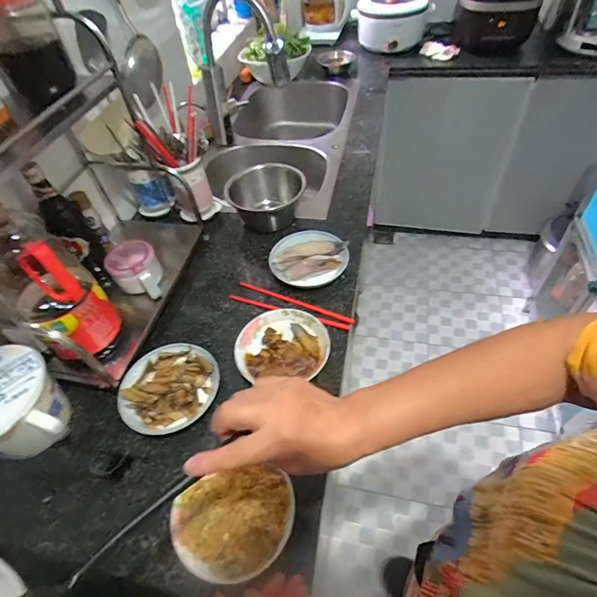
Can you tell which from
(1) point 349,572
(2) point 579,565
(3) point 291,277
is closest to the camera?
(2) point 579,565

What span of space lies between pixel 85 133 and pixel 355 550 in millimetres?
1295

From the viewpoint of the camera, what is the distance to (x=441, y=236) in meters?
1.995

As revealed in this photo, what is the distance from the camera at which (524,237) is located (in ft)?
6.341

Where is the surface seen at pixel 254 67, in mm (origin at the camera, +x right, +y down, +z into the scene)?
(-150, -789, 1328)

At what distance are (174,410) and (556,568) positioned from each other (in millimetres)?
505

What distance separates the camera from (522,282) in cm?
182.2

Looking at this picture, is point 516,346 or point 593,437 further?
point 516,346

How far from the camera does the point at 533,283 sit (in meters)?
1.743

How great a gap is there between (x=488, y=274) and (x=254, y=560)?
5.762ft

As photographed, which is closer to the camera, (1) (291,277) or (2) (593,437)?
(2) (593,437)

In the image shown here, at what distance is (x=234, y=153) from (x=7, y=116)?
62.5 cm

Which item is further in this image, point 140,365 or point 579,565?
point 140,365

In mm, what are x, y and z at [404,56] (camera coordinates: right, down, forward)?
(374, -852, 1371)

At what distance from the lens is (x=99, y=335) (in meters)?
0.626

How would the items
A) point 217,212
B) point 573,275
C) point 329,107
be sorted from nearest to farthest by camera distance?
point 217,212, point 329,107, point 573,275

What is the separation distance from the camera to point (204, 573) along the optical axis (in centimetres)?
45.3

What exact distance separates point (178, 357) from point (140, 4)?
2.718ft

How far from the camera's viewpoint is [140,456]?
572mm

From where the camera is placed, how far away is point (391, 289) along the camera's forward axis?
1.786m

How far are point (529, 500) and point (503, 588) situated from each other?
55mm

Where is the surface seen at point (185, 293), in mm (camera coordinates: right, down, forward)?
(-224, -9, 767)

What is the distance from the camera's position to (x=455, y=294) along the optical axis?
70.73 inches
